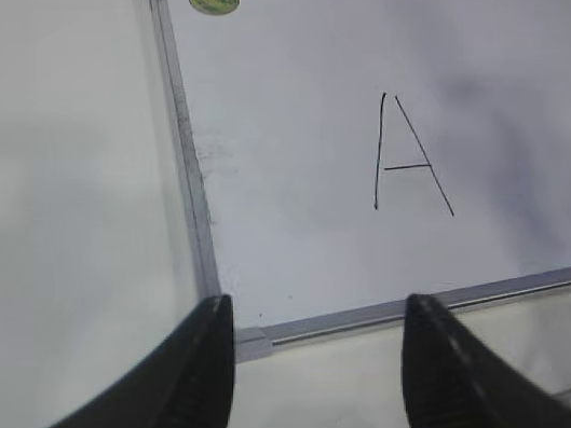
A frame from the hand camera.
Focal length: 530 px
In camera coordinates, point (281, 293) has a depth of 42.2 cm.
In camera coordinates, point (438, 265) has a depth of 45.0 cm.
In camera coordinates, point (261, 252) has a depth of 43.9 cm.
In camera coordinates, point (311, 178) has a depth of 48.3 cm.
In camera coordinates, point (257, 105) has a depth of 52.1 cm.
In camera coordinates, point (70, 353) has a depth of 38.8 cm.
